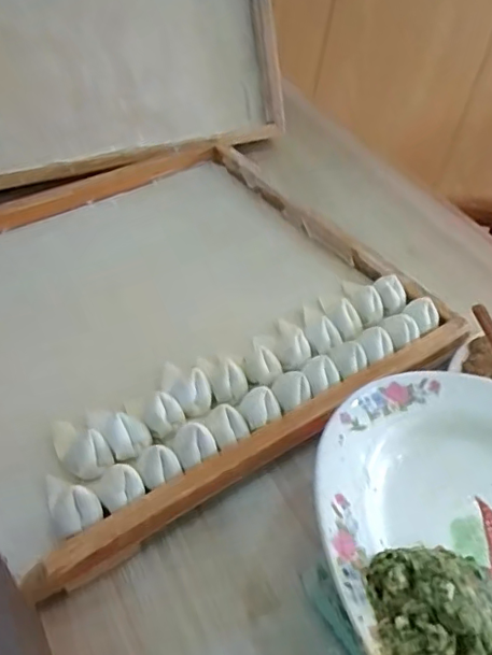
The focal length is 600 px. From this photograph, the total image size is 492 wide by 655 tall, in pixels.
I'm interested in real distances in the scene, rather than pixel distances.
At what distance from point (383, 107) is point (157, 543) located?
3.717 ft

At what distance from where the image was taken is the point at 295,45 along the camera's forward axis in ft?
3.720

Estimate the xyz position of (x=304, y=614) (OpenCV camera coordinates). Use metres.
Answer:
(0.040, 0.197, 0.399)

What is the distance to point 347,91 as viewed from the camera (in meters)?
1.261

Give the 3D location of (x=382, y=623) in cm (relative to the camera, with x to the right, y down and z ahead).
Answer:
(6.9, 15.0, 29.9)

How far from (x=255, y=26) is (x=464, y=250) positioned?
0.416 metres

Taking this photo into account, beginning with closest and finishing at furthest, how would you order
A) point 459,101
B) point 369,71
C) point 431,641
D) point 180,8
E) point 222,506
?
point 431,641 < point 222,506 < point 180,8 < point 369,71 < point 459,101

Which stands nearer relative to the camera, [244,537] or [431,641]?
[431,641]

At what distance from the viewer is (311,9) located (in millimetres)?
1105

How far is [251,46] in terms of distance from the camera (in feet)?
2.893

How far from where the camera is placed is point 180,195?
738mm

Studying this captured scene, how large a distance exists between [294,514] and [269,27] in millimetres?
693

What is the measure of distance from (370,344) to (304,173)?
361 millimetres

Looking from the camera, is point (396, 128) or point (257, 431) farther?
point (396, 128)

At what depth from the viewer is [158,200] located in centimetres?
72.9

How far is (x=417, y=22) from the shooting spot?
1256mm

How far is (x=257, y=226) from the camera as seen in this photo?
2.360 feet

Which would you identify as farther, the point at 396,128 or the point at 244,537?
the point at 396,128

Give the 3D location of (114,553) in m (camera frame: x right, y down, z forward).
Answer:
(-0.091, 0.156, 0.398)

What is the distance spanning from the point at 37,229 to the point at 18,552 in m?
0.389

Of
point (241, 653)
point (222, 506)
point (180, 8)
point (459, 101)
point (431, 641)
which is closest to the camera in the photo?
point (431, 641)

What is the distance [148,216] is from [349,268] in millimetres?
235

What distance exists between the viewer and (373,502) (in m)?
0.368
